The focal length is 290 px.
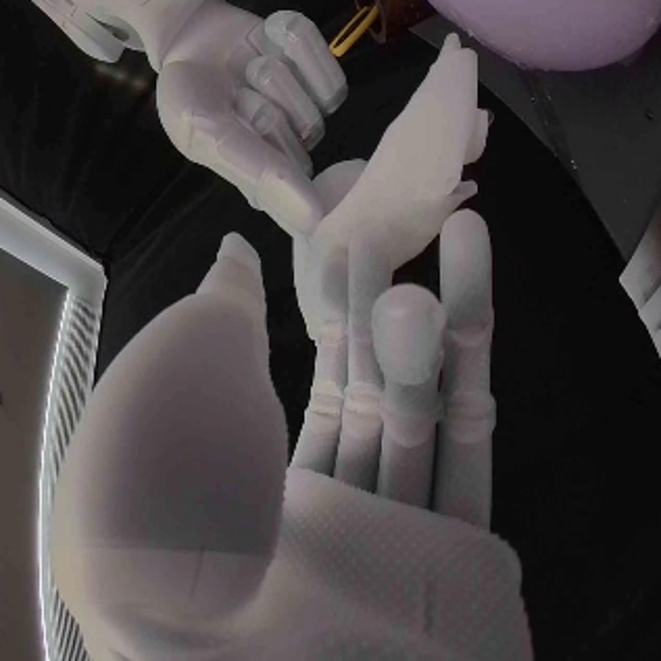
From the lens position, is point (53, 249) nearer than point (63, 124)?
No

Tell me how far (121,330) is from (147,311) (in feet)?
0.667

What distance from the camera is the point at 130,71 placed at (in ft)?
2.201

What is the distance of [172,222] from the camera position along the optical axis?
101.9cm

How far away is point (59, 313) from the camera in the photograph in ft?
3.017

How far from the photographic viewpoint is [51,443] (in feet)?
2.529

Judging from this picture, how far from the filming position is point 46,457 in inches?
29.04

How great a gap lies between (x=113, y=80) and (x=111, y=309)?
0.845 m

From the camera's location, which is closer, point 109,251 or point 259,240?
point 259,240

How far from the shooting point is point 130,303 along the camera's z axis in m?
1.017

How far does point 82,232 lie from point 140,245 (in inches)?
15.15

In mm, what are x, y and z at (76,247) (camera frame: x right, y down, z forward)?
(-1299, -371, 1047)

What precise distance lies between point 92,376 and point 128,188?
2.427 feet

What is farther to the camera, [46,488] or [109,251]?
[109,251]

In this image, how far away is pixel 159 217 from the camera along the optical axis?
1060 mm

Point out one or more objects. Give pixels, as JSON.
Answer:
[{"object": "mask", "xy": [407, 182]}]

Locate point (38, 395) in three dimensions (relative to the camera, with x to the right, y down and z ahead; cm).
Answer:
(-123.4, 22.1, 76.4)

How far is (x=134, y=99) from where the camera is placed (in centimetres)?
74.0
